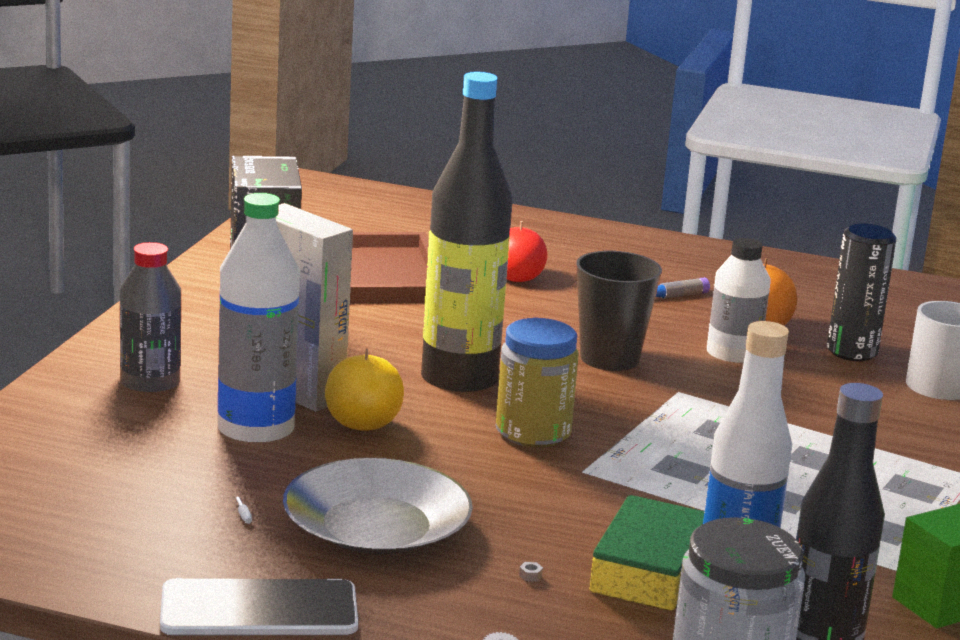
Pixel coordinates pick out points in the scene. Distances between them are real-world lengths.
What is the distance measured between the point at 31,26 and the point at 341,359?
3.509 m

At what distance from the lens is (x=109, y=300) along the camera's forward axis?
389.2cm

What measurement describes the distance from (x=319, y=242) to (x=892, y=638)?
60.8cm

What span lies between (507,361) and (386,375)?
10.9cm

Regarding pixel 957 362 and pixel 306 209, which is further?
pixel 306 209

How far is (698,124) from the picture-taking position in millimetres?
3677

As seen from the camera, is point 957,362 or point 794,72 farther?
point 794,72

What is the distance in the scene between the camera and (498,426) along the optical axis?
1802mm

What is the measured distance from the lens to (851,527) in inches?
55.01

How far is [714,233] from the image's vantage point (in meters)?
4.056

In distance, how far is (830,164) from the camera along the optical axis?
353.8cm

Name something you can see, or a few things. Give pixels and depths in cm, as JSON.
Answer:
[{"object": "plate", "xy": [377, 504], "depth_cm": 166.3}, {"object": "bottle", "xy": [150, 323], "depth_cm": 181.6}]

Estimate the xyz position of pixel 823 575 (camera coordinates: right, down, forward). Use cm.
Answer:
(24.6, 18.3, 141.6)

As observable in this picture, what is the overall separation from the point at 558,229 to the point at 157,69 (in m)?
3.183

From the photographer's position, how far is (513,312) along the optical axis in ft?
6.828

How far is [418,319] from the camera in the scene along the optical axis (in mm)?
2046

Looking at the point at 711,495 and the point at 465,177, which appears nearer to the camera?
the point at 711,495

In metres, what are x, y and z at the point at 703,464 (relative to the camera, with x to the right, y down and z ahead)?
(0.202, 0.130, 1.782)
